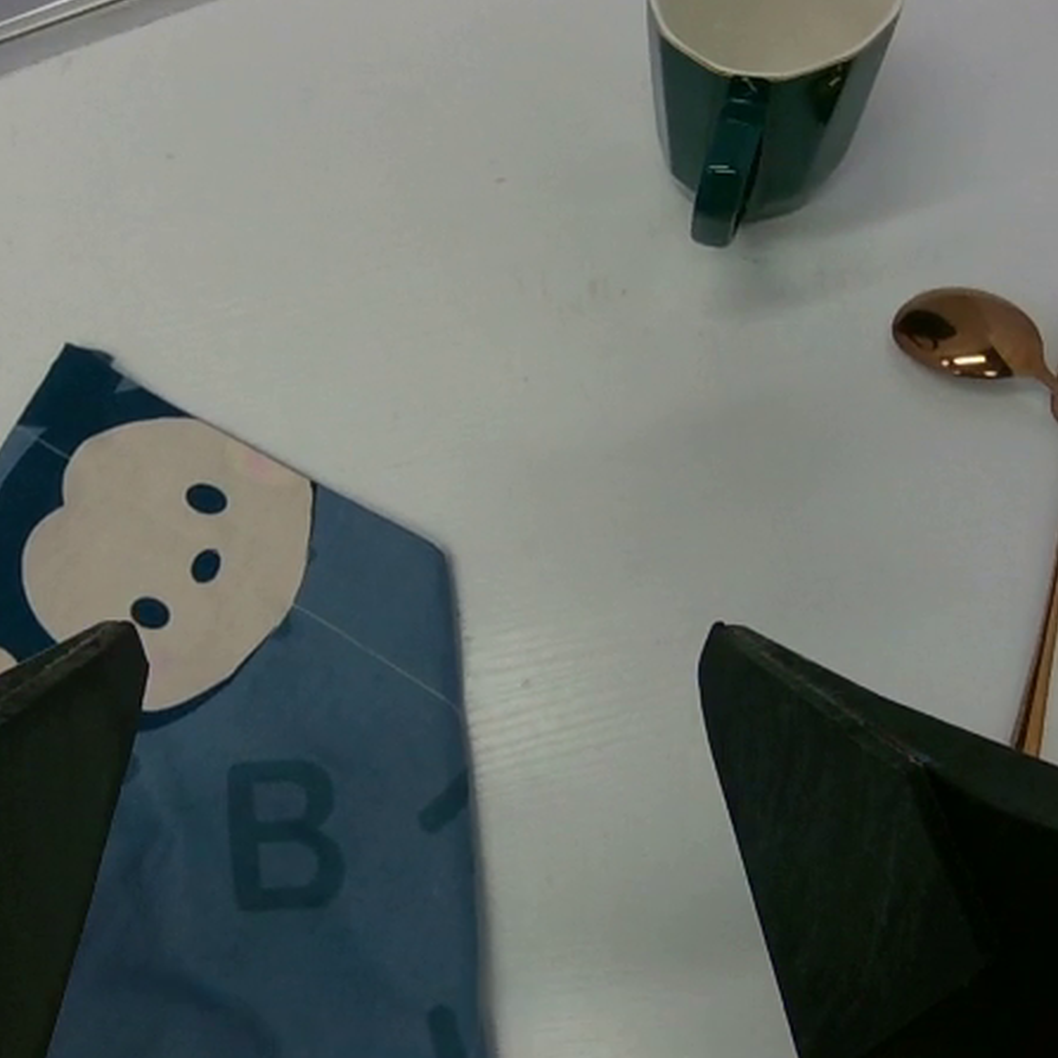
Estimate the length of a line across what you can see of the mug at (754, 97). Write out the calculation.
Actual size ≈ 7.1 cm
Edge pixels: (656, 97), (867, 97)
Size in pixels = 867 - 656 = 211 px
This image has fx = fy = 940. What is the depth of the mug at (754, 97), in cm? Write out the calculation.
Depth = focal length · actual size / size in pixels = 940 · 7.1 / 211 = 31.6 cm
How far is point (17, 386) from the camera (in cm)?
46.6
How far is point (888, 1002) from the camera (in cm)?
8.7
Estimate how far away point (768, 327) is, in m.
0.387
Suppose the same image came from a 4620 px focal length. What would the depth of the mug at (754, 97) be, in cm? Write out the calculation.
Depth = focal length · actual size / size in pixels = 4620 · 7.1 / 211 = 155.5 cm
